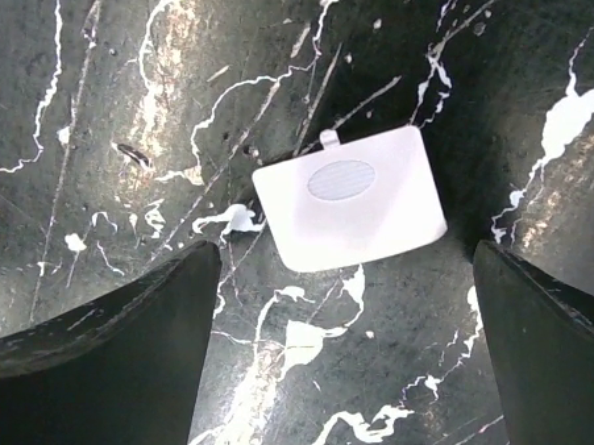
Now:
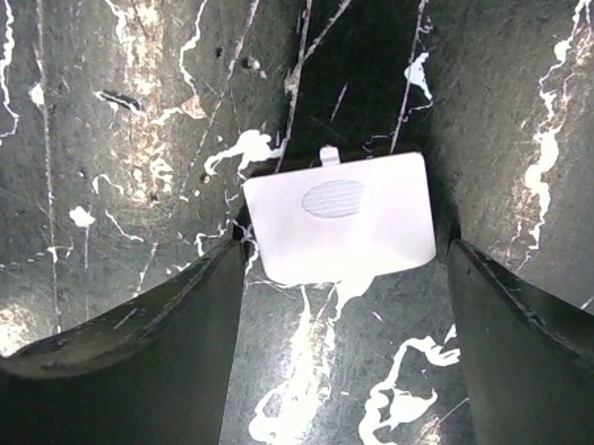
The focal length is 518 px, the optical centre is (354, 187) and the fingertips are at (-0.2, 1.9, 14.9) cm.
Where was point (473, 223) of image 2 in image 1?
[416, 322]
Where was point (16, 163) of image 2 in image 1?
[30, 186]
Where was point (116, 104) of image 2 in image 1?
[129, 157]
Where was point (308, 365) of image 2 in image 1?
[246, 415]
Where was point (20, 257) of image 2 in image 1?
[11, 264]
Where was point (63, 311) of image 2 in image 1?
[37, 319]
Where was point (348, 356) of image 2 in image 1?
[283, 415]
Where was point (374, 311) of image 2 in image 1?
[315, 380]
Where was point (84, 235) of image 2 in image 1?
[73, 258]
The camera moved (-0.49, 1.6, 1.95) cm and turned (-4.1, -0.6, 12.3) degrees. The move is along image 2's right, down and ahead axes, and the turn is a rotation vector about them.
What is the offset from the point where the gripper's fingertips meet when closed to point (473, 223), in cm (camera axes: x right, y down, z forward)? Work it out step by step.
In image 1: (416, 322)
Lens distortion: small
With the camera's turn undone = (416, 322) rotated by (4.1, 0.6, -12.3) degrees = (444, 267)
Shift in y = 267 − 223 = 44 px
Pixels from centre = 267 − 187 = 80 px
Depth = (focal length × move down − pixels from centre × move ahead) ÷ shift = (518 × 1.6 − 80 × 1.95) ÷ 44 = (828.8 − 156) ÷ 44 = 672.8 ÷ 44 = 15.3 cm
Right of the camera = (x − centre x) × depth ÷ focal length = (473 − 354) × 15.3 ÷ 518 = 3.5 cm
Down from the camera = (y − centre y) × depth ÷ focal length = (223 − 187) × 15.3 ÷ 518 = 1.1 cm
Offset = (right, down, depth) − fingertips = (3.5, 1.1, 15.3) − (-0.2, 1.9, 14.9) = (3.7, -0.8, 0.4) cm
Between the fingers? maybe
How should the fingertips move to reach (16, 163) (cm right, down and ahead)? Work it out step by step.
In image 1: (30, 186)
Lens distortion: small
With the camera's turn undone = (30, 186) rotated by (4.1, 0.6, -12.3) degrees = (41, 217)
Shift in y = 217 − 163 = 54 px
Pixels from centre = 217 − 187 = 30 px
Depth = (focal length × move down − pixels from centre × move ahead) ÷ shift = (518 × 1.6 − 30 × 1.95) ÷ 54 = (828.8 − 58.5) ÷ 54 = 770.3 ÷ 54 = 14.3 cm
Right of the camera ≈ -9.5 cm
Down from the camera ≈ -0.7 cm
Offset = (right, down, depth) − fingertips = (-9.5, -0.7, 14.3) − (-0.2, 1.9, 14.9) = (-9.3, -2.6, -0.6) cm
Between the fingers? no
